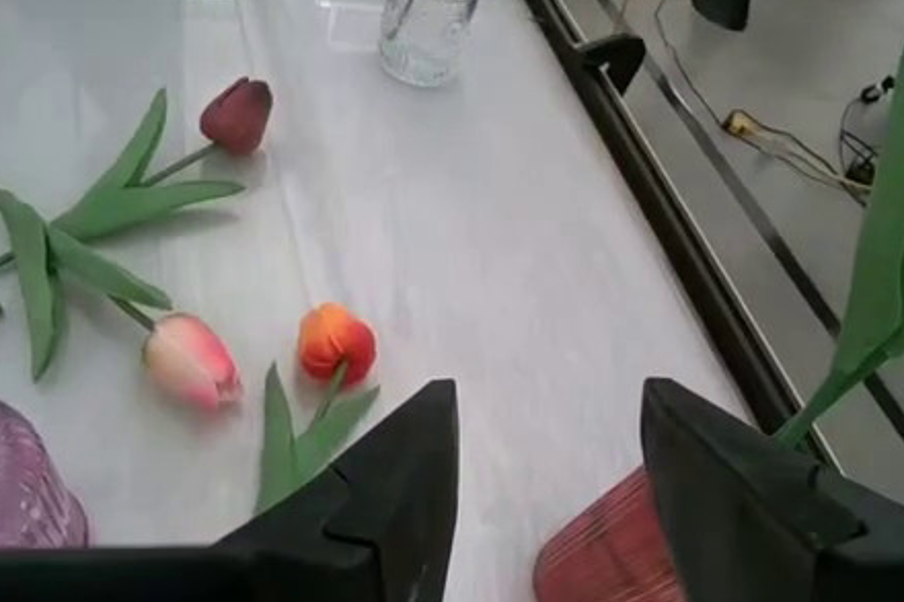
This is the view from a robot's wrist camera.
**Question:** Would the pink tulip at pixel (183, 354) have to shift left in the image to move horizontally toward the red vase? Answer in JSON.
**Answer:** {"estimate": "no"}

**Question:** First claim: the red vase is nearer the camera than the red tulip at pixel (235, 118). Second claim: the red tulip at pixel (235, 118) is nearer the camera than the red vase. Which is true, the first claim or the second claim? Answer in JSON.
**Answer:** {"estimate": "the first claim"}

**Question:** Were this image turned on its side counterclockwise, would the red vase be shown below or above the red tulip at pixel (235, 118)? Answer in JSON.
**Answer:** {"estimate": "above"}

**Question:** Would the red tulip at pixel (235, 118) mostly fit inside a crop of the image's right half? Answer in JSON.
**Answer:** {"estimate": "no"}

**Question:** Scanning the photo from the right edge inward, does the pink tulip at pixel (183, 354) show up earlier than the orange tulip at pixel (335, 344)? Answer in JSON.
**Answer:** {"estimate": "no"}

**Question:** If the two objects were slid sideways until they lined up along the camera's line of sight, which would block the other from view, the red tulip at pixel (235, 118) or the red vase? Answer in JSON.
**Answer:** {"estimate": "the red vase"}

